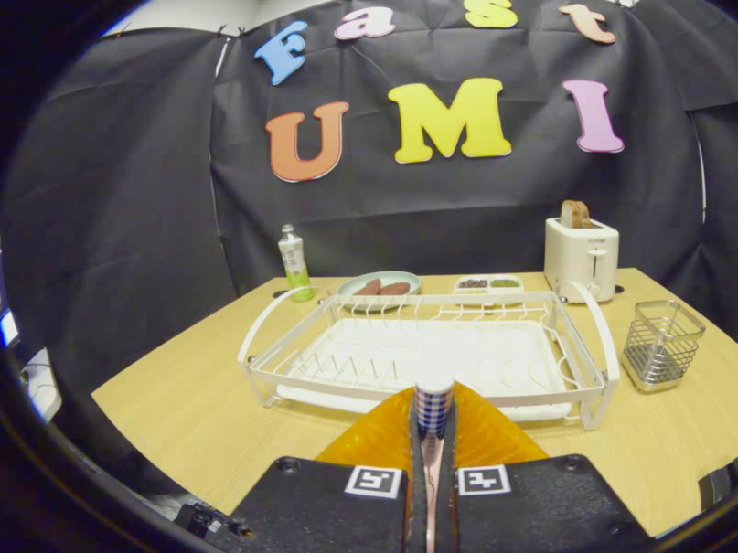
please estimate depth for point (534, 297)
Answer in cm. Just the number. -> 42.7
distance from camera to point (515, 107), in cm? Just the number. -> 66.2
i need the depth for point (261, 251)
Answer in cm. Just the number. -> 106.4
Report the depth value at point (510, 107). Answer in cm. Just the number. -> 66.8
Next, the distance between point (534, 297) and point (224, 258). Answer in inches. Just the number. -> 41.8
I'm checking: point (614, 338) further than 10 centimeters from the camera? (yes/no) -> yes
